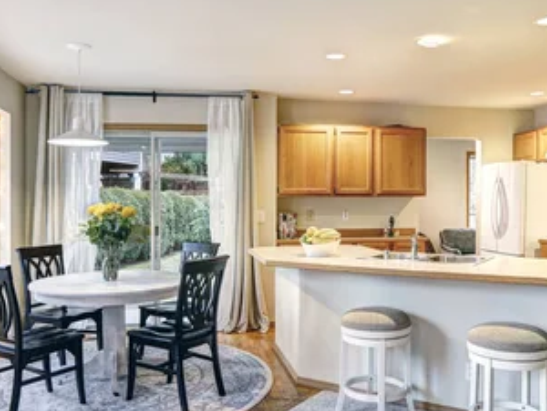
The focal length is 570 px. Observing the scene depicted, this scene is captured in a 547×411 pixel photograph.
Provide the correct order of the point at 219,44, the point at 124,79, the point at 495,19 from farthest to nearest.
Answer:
the point at 124,79 → the point at 219,44 → the point at 495,19

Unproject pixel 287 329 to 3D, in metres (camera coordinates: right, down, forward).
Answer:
(0.11, 0.96, 4.42)

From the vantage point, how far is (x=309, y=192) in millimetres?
6130

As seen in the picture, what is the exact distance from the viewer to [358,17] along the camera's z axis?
348 cm

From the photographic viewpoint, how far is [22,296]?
537 centimetres

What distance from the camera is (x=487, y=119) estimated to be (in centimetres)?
675

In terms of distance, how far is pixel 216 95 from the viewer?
586 centimetres

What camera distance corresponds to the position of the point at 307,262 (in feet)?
12.2

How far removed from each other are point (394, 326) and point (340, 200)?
338 cm

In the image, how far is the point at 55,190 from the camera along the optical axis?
550 cm

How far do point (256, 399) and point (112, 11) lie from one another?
8.49 ft

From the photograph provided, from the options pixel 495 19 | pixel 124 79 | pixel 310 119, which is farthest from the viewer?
pixel 310 119

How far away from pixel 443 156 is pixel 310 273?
15.3ft

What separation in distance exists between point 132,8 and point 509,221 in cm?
456

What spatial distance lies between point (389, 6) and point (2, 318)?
2.90 meters

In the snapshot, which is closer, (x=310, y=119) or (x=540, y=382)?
(x=540, y=382)

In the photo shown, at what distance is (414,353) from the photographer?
3574 millimetres

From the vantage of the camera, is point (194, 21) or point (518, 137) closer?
point (194, 21)

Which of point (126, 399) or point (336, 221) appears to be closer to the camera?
point (126, 399)

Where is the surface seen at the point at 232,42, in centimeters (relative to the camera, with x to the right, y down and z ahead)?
(-29, -117, 408)

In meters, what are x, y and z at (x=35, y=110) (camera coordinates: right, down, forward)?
(-2.32, -0.93, 5.62)

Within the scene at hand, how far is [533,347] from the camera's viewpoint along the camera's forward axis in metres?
2.77

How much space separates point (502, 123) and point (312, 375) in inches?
171
